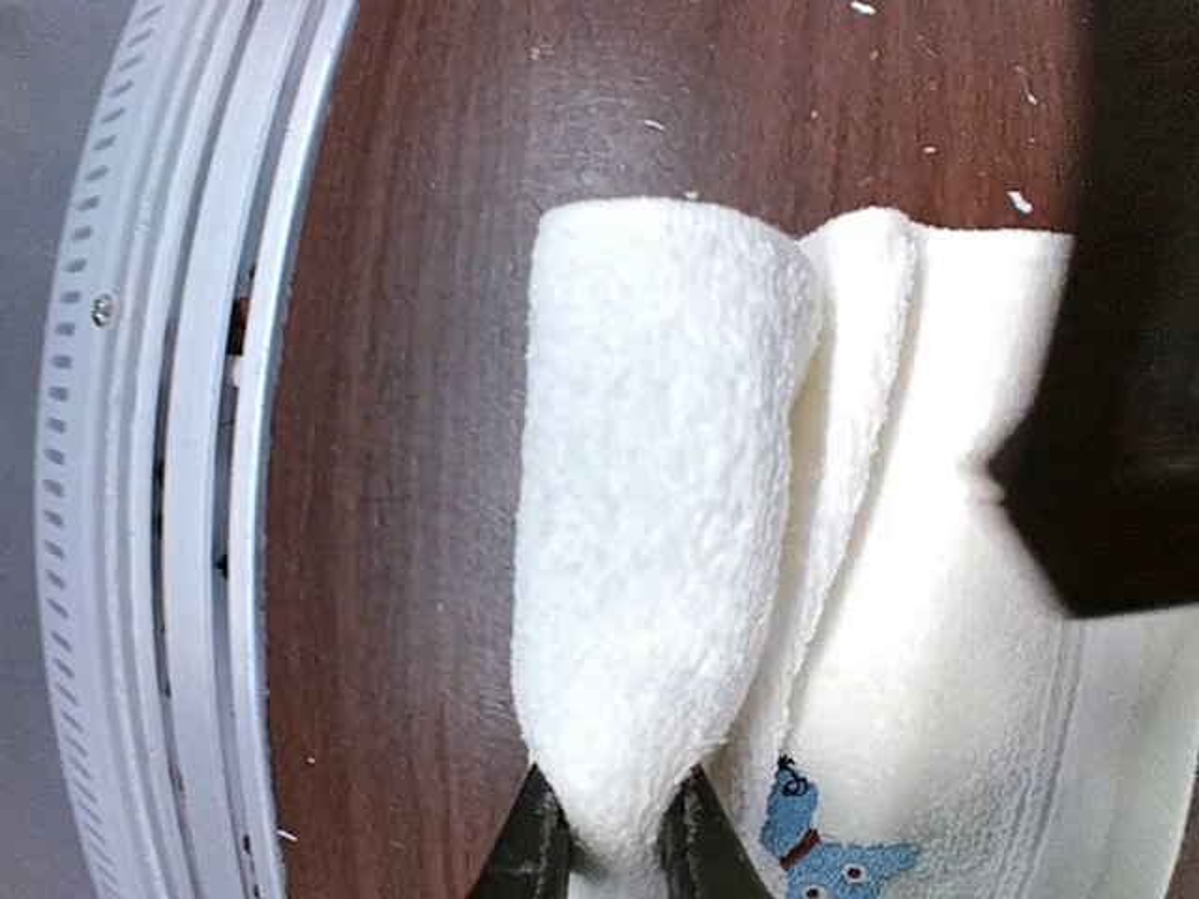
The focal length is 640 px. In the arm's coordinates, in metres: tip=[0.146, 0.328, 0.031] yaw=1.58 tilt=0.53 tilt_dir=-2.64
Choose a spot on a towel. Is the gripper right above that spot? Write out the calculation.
Towel: pixel (772, 566)
Spot straight below the gripper: (619, 785)
Offset right in the image ≈ 0.023 m
Offset up in the image ≈ 0.038 m
Image right, in the arm's axes = (cos(yaw), sin(yaw)) = (cos(1.58), sin(1.58)) = (-0.009, 1.000)
Image up, in the arm's axes = (-sin(yaw), cos(yaw)) = (-1.000, -0.009)
Move = offset right * image right + offset up * image up = 0.023 * (-0.009, 1.000) + 0.038 * (-1.000, -0.009) = (-0.038, 0.023) m
Target = tip + move = (0.146, 0.328) + (-0.038, 0.023) = (0.108, 0.351) m
Distance to move = sqrt((-0.038)^2 + 0.023^2) = 0.044 m
Lined up (within 0.02 m)? 0.044 >= 0.02, so no
